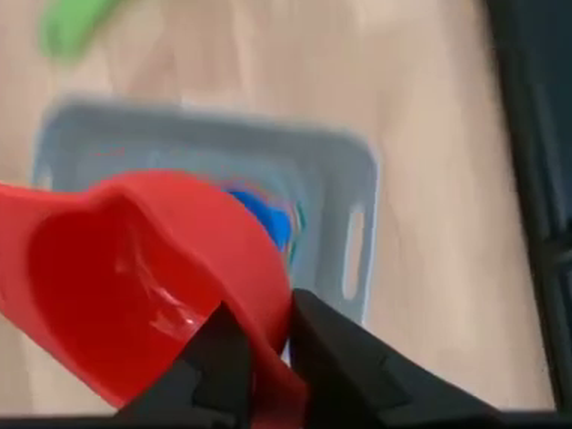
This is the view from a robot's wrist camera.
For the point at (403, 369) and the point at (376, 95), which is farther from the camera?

point at (376, 95)

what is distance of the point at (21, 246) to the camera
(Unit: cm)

11.0

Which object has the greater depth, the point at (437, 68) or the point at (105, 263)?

point at (437, 68)

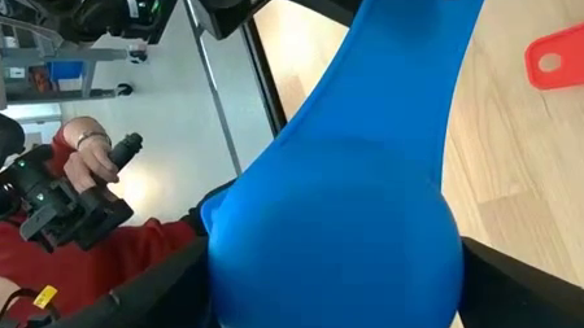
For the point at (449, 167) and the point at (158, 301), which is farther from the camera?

point at (449, 167)

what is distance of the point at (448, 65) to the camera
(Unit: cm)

11.2

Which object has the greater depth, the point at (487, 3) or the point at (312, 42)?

point at (312, 42)

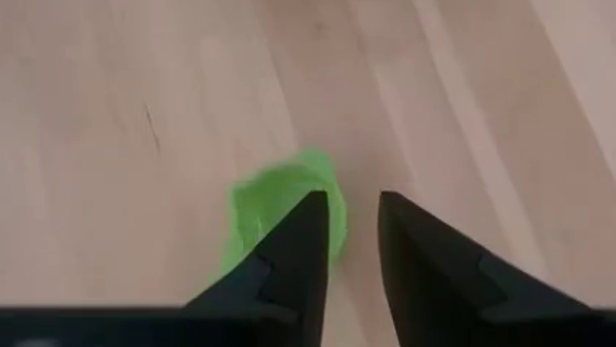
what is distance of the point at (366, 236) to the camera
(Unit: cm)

23.5

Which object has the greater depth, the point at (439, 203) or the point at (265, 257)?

point at (439, 203)

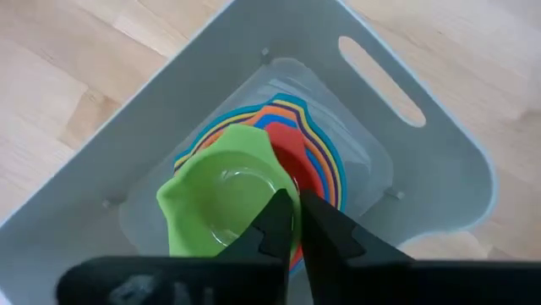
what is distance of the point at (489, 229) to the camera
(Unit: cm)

18.7

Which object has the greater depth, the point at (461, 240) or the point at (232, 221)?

point at (461, 240)

